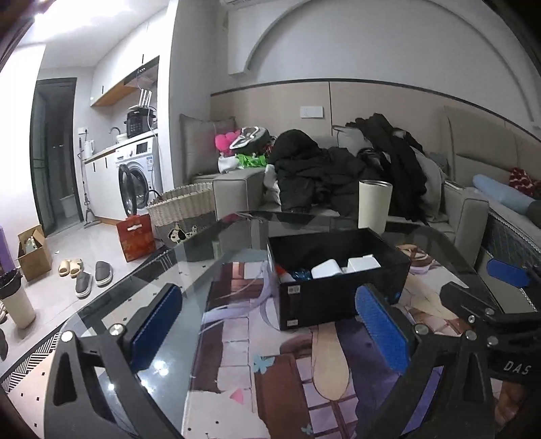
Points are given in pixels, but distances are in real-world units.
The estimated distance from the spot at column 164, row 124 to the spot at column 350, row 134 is 1233 mm.
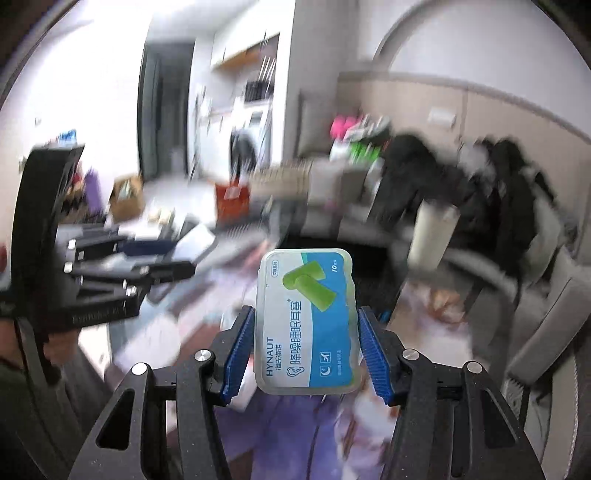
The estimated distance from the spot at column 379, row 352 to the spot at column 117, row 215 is 2318 mm.
